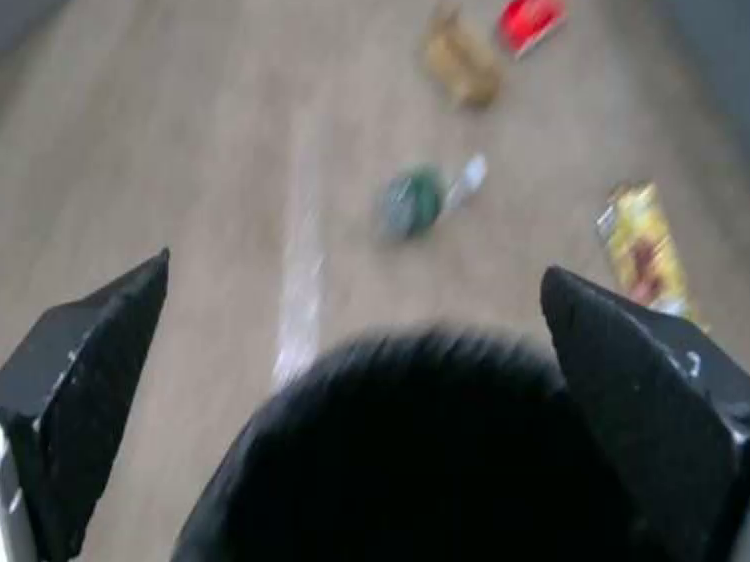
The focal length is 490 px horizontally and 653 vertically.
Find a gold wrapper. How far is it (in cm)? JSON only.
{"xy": [632, 228], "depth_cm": 70.2}
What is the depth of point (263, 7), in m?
0.97
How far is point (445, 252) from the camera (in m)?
0.68
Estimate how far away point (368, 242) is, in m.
0.68
